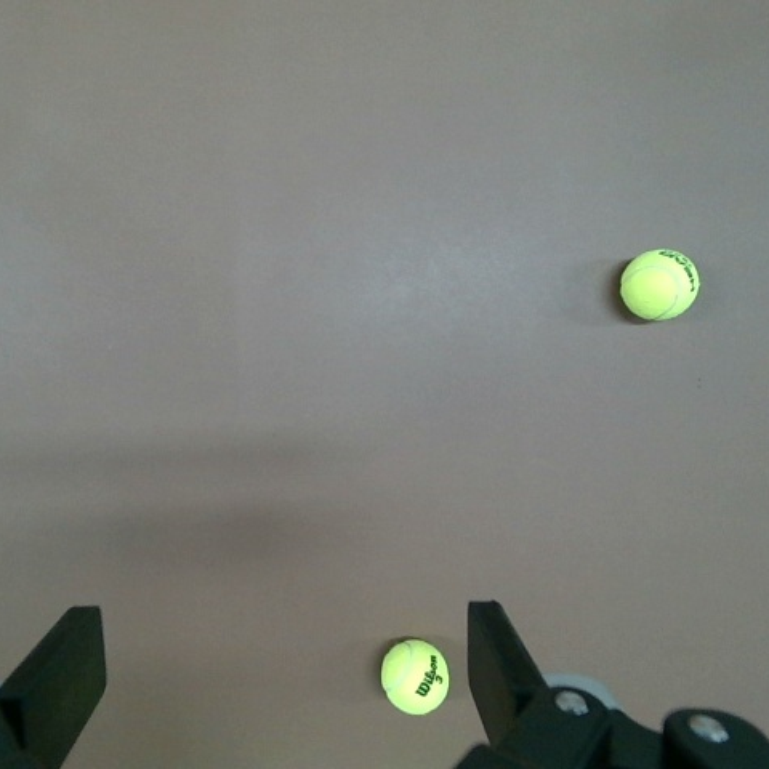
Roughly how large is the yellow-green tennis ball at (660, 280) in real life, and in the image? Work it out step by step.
Physical span ≈ 6.4 cm
Opposite edges: (660, 250), (660, 319)
Apparent span = 319 − 250 = 69 px
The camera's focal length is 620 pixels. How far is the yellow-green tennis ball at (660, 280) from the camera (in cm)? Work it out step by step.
Distance = focal length × physical span ÷ apparent span = 620 × 6.4 ÷ 69 = 57.5 cm
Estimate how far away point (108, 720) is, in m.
0.67
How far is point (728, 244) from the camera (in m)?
0.61
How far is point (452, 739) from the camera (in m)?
0.66
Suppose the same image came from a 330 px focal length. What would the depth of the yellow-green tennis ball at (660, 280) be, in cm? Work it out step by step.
Distance = focal length × physical span ÷ apparent span = 330 × 6.4 ÷ 69 = 30.6 cm
